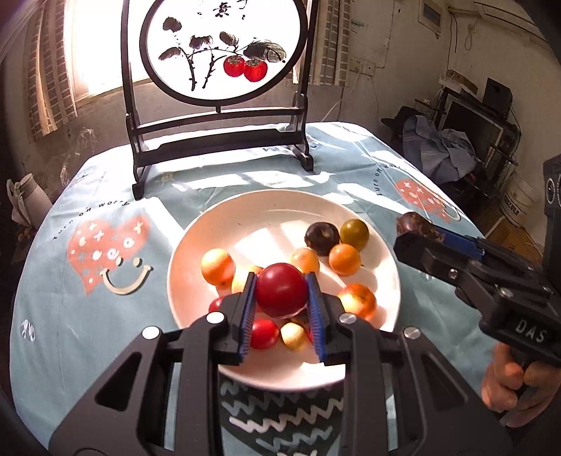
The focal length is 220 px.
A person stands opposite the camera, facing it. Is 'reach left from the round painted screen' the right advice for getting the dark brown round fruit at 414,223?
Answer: yes
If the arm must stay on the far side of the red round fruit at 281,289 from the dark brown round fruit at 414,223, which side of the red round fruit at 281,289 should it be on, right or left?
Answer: left
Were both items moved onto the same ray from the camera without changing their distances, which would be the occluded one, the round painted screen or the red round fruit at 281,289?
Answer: the round painted screen
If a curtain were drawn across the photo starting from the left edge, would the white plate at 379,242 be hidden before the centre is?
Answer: no
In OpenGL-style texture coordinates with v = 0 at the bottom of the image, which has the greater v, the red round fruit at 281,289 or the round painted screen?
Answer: the round painted screen
